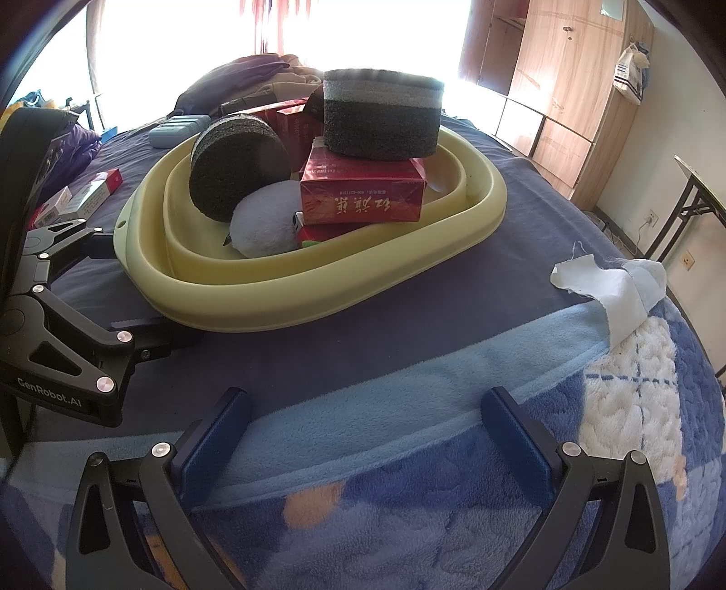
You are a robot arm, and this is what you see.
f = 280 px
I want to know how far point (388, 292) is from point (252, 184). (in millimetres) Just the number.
111
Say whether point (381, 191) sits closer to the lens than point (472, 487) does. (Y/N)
N
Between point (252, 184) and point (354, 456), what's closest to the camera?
point (354, 456)
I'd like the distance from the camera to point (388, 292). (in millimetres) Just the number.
147
